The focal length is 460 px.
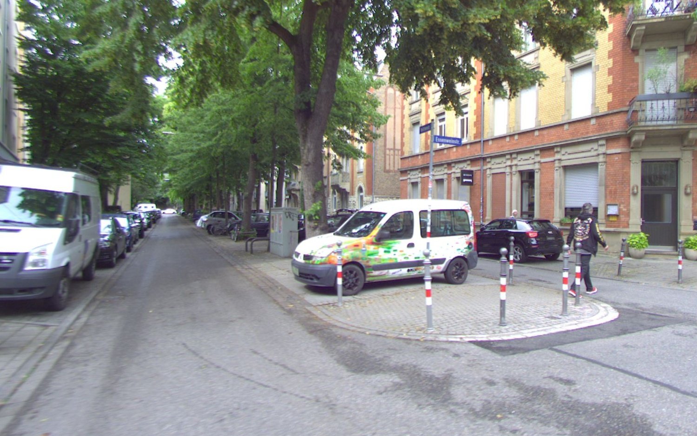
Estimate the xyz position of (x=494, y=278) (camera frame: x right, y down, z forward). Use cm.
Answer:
(348, 138, 1089)

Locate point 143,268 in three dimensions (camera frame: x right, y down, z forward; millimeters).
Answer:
(-5840, 1374, 13597)

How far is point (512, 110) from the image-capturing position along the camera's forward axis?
2131cm

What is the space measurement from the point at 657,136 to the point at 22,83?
31.1 meters

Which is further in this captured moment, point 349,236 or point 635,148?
point 635,148

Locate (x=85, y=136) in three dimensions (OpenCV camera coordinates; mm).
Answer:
(-14834, -4450, 26966)

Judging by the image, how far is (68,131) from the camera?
2780 centimetres

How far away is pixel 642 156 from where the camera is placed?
15.7 m

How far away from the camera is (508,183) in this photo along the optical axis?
70.8ft

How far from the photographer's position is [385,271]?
8868 mm

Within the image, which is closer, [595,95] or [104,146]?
[595,95]

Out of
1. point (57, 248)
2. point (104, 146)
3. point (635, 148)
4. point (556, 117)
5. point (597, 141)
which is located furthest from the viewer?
point (104, 146)

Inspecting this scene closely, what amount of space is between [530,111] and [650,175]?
6030 mm

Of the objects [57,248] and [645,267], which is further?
[645,267]

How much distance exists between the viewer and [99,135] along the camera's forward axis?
3034 centimetres

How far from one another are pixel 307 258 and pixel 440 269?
2.79 m

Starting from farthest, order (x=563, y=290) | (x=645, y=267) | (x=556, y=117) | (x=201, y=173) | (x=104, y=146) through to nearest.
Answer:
(x=201, y=173), (x=104, y=146), (x=556, y=117), (x=645, y=267), (x=563, y=290)

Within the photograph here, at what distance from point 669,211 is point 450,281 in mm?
12554

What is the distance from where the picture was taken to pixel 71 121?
96.8ft

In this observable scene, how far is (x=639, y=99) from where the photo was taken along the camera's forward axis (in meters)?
15.6

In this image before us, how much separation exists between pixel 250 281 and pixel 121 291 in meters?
2.55

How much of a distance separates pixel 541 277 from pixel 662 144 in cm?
834

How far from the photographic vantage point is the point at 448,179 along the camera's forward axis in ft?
86.0
